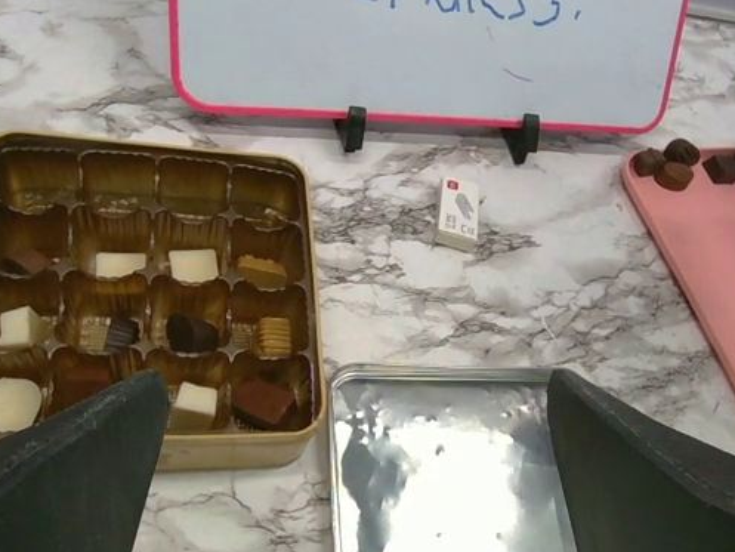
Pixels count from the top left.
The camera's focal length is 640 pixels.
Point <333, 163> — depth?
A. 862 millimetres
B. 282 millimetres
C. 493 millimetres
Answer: C
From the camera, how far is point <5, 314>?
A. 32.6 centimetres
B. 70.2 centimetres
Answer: A
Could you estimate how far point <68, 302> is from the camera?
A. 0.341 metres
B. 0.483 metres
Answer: A
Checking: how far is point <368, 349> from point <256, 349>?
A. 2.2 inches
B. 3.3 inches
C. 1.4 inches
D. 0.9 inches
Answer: B
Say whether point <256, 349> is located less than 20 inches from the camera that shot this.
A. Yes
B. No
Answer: A
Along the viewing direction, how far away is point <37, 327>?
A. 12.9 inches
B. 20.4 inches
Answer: A
